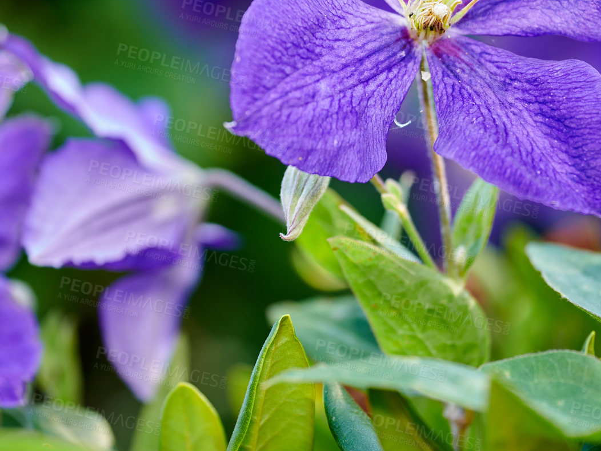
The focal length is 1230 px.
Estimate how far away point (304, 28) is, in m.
0.264
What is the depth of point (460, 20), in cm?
30.0
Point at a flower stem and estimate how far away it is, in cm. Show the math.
Location: (436, 164)
Edges: (421, 57), (452, 273)
Apparent span = sqrt((452 - 421)^2 + (273 - 57)^2) = 218 px
True span: about 5.1 cm
Distance = focal length * true span / apparent span = 1230 * 5.1 / 218 = 28.8 cm
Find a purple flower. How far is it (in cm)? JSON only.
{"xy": [427, 26], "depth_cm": 29.3}
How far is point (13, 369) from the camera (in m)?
0.324
